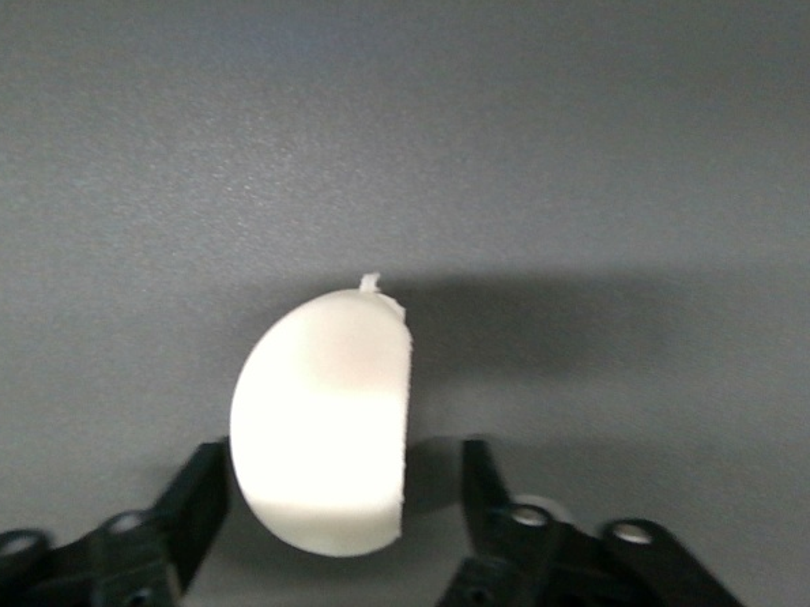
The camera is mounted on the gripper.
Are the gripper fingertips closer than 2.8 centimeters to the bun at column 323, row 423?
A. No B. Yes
A. No
